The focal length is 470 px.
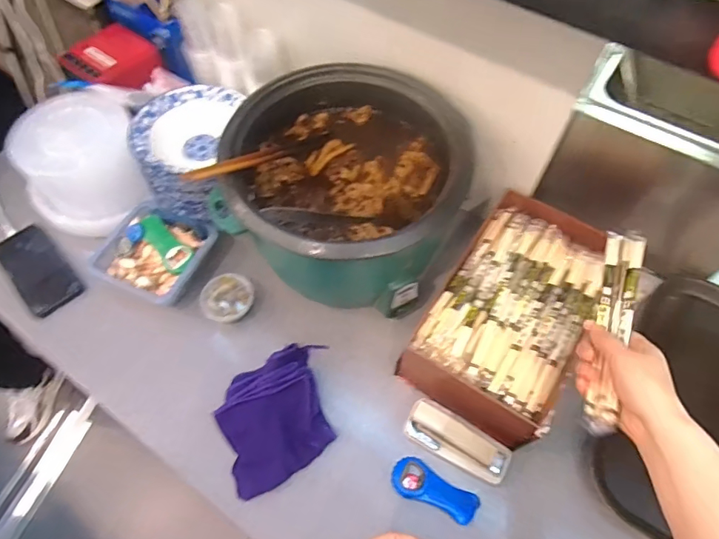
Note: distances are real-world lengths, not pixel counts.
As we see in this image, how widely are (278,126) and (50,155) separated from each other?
357mm

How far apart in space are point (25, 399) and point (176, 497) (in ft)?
1.591

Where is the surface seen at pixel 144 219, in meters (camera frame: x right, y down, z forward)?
(-0.306, -0.071, 0.669)

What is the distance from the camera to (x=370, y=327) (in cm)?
66.0

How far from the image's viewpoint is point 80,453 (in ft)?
4.249

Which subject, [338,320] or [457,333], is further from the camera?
[338,320]

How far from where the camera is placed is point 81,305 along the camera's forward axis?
67.6cm

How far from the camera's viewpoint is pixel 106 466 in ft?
4.299

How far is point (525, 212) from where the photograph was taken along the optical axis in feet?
2.172

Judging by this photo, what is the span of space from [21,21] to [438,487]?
2.878 feet

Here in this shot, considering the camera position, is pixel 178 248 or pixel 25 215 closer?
pixel 178 248

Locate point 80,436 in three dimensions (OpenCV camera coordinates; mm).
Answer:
(-773, 462, 1303)

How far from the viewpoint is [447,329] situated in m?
0.569

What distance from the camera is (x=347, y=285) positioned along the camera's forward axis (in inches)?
23.42

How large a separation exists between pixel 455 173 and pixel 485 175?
0.166 metres

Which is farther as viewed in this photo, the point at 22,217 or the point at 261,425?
the point at 22,217

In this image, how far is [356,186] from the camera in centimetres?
58.4

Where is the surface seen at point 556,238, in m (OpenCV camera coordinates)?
(0.263, -0.041, 0.629)

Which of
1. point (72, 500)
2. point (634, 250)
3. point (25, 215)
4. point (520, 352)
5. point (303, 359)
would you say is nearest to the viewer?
point (634, 250)

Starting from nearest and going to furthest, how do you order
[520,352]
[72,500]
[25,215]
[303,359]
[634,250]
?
[634,250], [520,352], [303,359], [25,215], [72,500]

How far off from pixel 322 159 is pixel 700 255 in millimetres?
552

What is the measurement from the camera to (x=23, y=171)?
0.696 metres

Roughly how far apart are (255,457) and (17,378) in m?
1.076
